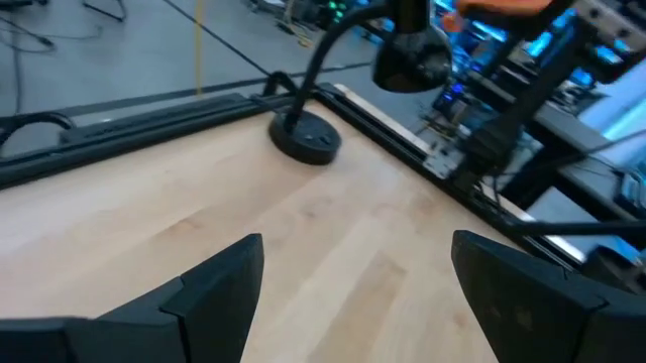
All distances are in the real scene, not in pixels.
[request] Let me check the distance from the spot at pixel x=80, y=184 to the spot at pixel x=160, y=195. A rough figure will do.
[reply] 0.07 metres
[request] Let me know the depth of the spot at pixel x=380, y=176. A rough figure will do.
[reply] 0.60 metres
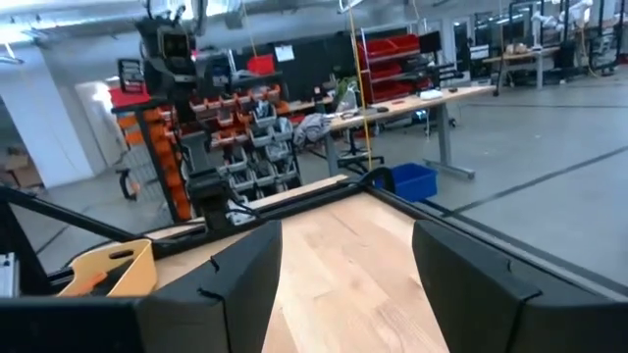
[request] Let me check the distance from the spot at pixel x=341, y=135 to the spot at pixel x=60, y=173. A rough figure will do.
[reply] 4.35 metres
[request] Let me know the depth of the spot at pixel x=267, y=19. A rough figure will do.
[reply] 4.78 metres
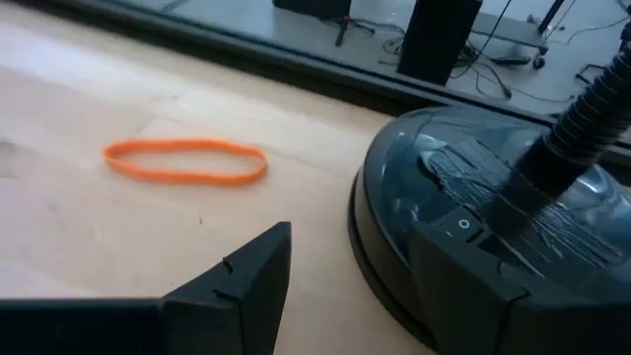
[request] Let me check the distance from the spot at pixel x=460, y=308 to the spot at pixel x=473, y=273. A rough figure will do.
[reply] 0.01 metres
[request] Let me know the depth of the spot at pixel x=459, y=319. A rough figure will do.
[reply] 0.07 metres
